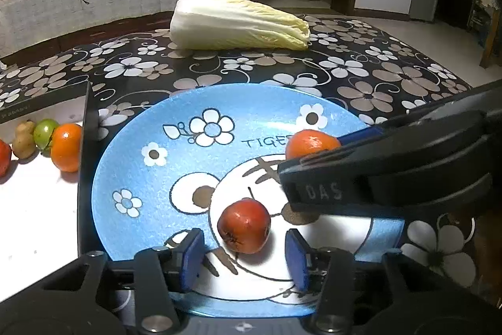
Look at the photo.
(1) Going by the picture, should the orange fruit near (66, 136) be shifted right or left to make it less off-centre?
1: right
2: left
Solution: 1: right
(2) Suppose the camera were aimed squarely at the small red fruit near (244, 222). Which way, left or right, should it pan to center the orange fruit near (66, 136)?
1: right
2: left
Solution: 2: left
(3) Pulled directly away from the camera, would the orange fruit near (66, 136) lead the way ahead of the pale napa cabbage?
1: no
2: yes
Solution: 1: no
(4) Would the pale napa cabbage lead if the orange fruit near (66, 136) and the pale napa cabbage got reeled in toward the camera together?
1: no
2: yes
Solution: 1: no
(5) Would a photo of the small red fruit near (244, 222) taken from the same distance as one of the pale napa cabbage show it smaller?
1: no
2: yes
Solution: 2: yes
